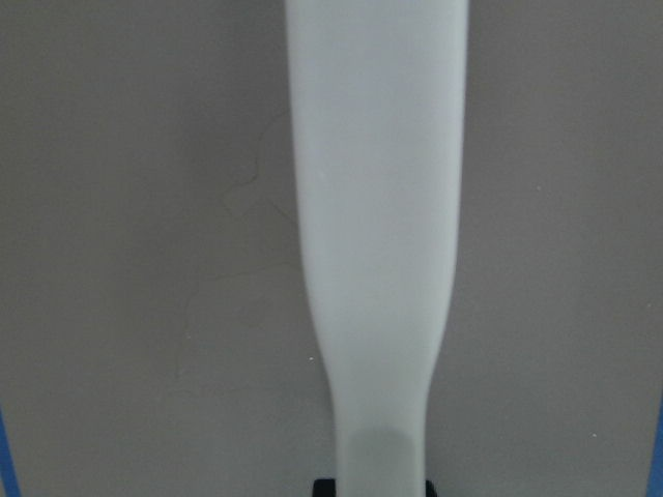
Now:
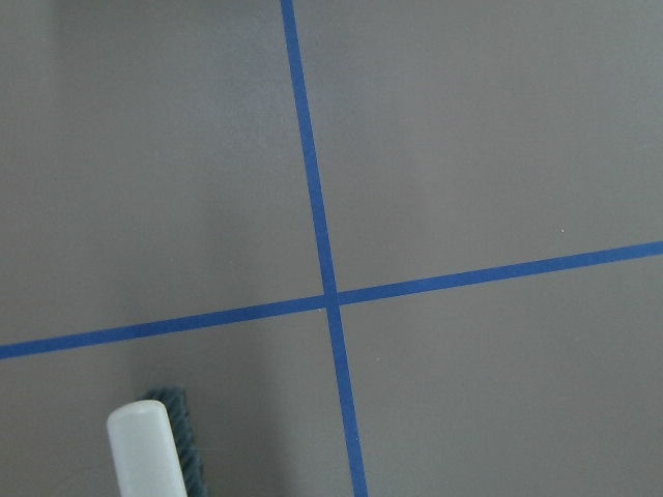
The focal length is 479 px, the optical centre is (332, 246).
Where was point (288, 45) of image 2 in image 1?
out of view
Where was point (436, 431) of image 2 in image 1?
out of view
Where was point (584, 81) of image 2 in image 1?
out of view
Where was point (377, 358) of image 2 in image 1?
out of view
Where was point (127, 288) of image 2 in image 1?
out of view
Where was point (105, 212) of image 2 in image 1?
out of view
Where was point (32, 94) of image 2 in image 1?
out of view
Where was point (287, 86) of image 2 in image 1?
out of view
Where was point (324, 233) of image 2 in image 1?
out of view
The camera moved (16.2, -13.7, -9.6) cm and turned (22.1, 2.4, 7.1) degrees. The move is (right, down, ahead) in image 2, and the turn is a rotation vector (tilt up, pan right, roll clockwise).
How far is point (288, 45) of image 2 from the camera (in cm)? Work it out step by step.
Same point in image 1: out of view, so can't triangulate
Depth by eye ≈ 37.9 cm
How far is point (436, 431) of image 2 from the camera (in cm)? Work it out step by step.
Same point in image 1: out of view, so can't triangulate
Depth by eye ≈ 35.0 cm
